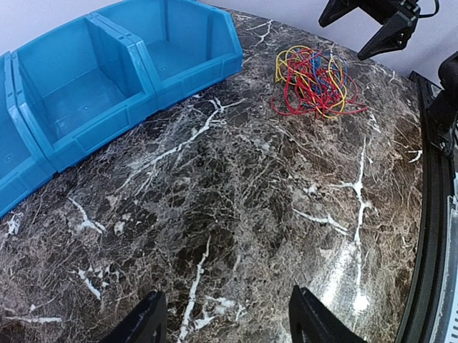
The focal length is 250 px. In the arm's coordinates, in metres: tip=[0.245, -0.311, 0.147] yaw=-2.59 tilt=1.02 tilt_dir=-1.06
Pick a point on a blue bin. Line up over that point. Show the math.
Blue bin: pixel (84, 91)
Where the gripper would land: (219, 313)
Error right in the image ≈ -0.234 m
Error up in the image ≈ 0.315 m
Image right, in the arm's axes = (cos(yaw), sin(yaw)) = (cos(-2.59), sin(-2.59)) = (-0.852, -0.524)
Image up, in the arm's axes = (-sin(yaw), cos(yaw)) = (0.524, -0.852)
Move = error right × image right + error up × image up = -0.234 × (-0.852, -0.524) + 0.315 × (0.524, -0.852) = (0.364, -0.146) m
New position = tip + move = (0.245, -0.311) + (0.364, -0.146) = (0.609, -0.457) m
Length of the move = √(0.364² + (-0.146)²) = 0.392 m
Already lined up (within 0.02 m)? 0.392 ≥ 0.02, so no
